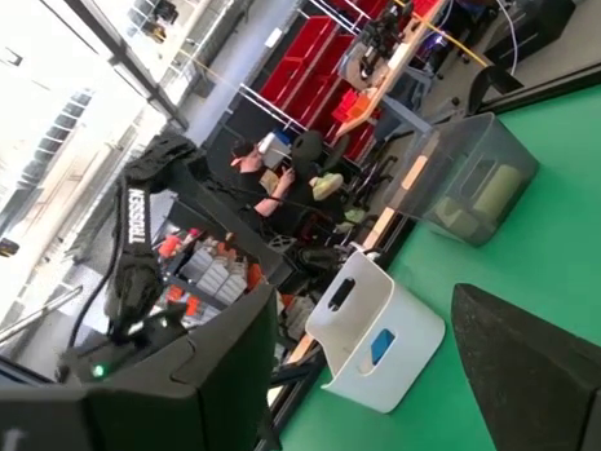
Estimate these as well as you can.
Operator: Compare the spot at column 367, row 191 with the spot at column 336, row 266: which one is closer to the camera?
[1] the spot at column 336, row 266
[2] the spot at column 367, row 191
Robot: 1
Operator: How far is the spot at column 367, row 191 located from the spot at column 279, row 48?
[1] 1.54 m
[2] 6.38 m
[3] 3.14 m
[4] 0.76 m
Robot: 1
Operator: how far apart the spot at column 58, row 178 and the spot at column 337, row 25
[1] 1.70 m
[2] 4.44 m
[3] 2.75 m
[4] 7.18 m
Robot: 3
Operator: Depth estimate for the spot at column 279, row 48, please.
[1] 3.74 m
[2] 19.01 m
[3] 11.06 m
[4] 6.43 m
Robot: 1
